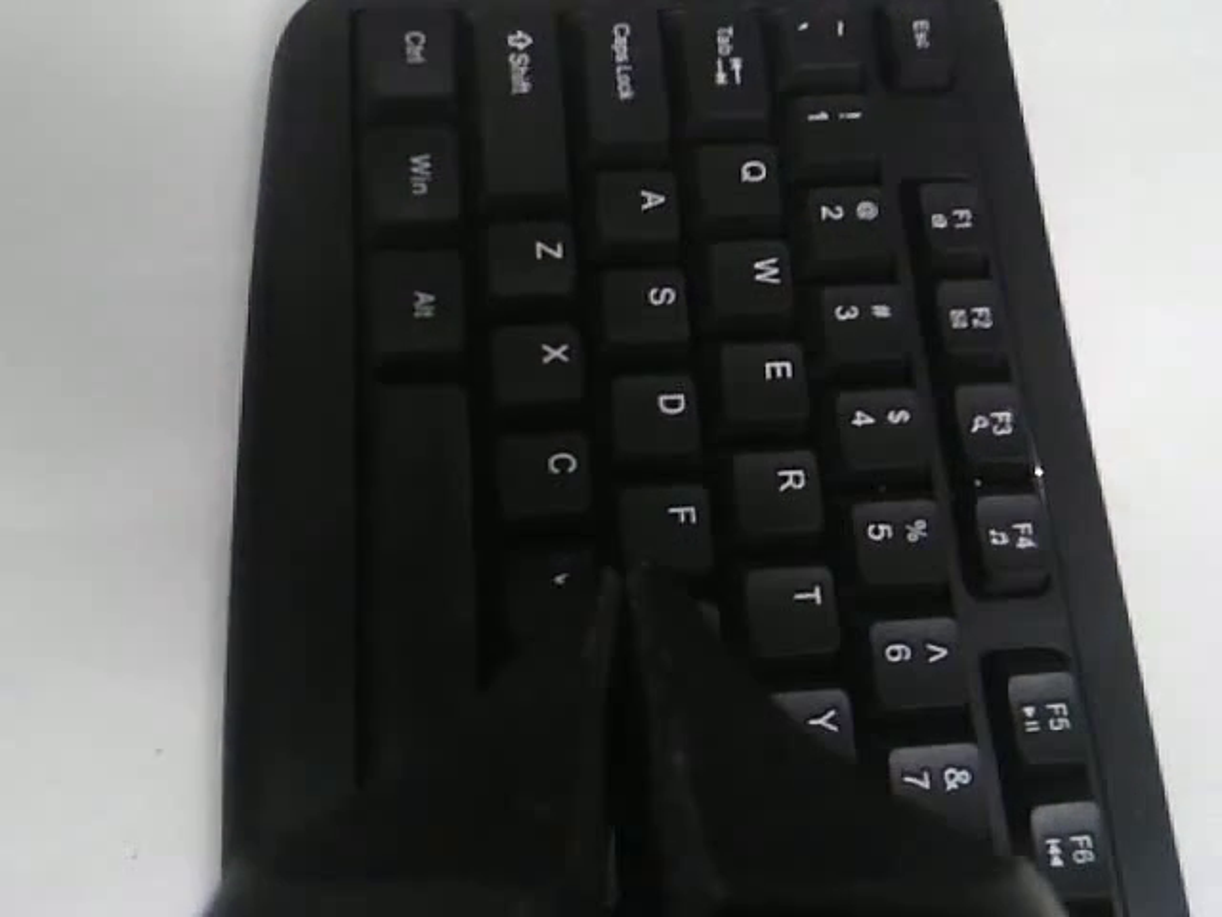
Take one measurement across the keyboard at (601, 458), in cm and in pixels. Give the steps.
True size ≈ 14.4 cm
Edge pixels: (239, 458), (1091, 458)
Size in pixels = 1091 − 239 = 852 px
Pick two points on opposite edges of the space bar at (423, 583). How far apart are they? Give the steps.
True size ≈ 1.7 cm
Edge pixels: (367, 583), (474, 583)
Size in pixels = 474 − 367 = 107 px
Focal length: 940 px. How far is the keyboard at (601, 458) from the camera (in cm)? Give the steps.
Distance = focal length × true size ÷ size in pixels = 940 × 14.4 ÷ 852 = 15.9 cm
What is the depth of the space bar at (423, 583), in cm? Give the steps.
Distance = focal length × true size ÷ size in pixels = 940 × 1.7 ÷ 107 = 14.9 cm
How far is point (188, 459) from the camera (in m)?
0.16
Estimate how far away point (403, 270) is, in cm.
15.8
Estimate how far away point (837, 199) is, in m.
0.17
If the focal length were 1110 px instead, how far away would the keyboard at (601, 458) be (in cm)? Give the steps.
Distance = focal length × true size ÷ size in pixels = 1110 × 14.4 ÷ 852 = 18.8 cm
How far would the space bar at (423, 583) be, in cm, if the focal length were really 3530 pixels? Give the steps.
Distance = focal length × true size ÷ size in pixels = 3530 × 1.7 ÷ 107 = 56.1 cm
